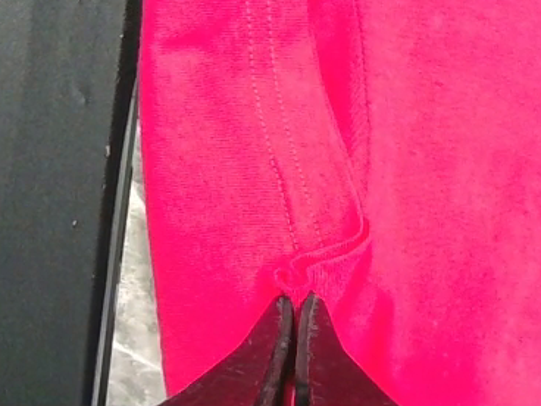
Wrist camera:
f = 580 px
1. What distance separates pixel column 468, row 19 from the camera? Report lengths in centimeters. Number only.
18.8
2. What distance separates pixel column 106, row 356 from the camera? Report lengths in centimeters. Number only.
20.5
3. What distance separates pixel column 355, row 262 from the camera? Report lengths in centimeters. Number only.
18.9
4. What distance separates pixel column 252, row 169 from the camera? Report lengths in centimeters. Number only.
18.1
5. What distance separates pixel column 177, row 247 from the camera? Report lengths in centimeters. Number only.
18.4
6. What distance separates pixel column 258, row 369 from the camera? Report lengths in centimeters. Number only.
9.4
